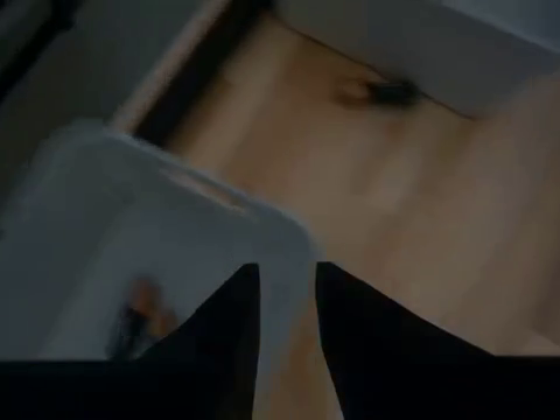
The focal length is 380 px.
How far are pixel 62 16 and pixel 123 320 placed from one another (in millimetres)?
1477

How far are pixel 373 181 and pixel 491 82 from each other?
8.4 centimetres

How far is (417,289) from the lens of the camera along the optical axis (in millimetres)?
232

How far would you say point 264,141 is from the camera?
255mm

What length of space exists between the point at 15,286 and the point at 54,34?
1.44 m

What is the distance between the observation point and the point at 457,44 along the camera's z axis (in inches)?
8.14

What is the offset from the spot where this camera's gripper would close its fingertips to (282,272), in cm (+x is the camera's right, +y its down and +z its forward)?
(-0.1, 1.8, 12.4)

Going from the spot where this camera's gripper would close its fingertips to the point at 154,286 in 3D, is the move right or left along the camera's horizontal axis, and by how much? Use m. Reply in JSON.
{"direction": "left", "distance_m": 0.082}

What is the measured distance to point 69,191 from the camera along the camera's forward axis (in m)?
0.19

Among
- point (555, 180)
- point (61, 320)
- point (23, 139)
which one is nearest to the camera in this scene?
point (61, 320)

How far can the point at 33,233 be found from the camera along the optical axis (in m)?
0.18

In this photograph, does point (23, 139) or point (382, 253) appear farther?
point (23, 139)

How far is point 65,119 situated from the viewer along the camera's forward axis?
1.21 m

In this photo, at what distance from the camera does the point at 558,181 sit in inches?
9.70

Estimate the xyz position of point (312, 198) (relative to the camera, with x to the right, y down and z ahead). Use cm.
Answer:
(2.0, -0.7, 24.6)

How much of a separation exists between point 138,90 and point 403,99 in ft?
0.58

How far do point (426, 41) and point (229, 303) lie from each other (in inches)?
7.98

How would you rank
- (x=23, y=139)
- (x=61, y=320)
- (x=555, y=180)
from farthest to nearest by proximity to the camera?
(x=23, y=139) > (x=555, y=180) > (x=61, y=320)

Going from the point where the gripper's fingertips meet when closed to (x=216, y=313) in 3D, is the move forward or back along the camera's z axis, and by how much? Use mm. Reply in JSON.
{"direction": "back", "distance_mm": 38}

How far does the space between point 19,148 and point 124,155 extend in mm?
1281

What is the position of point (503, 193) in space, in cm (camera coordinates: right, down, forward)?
(13.9, -1.1, 24.5)

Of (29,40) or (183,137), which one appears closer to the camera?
(183,137)

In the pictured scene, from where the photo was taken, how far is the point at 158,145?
0.826 ft

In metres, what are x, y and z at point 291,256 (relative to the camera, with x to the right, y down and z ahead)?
(0.006, 0.028, 0.234)

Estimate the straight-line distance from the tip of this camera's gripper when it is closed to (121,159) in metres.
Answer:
0.13

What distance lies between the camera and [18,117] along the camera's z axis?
1.22m

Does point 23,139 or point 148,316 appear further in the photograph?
point 23,139
